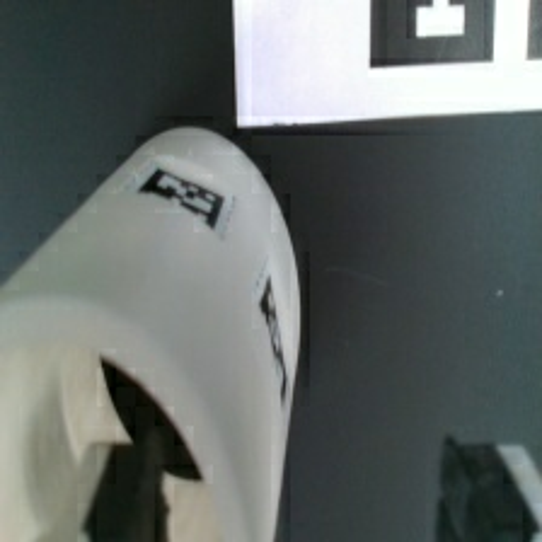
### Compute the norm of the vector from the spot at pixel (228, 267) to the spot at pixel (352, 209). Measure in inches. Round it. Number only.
3

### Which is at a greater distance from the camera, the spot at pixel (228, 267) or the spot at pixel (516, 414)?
spot at pixel (516, 414)

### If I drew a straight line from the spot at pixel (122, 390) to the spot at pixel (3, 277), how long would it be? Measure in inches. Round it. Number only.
2

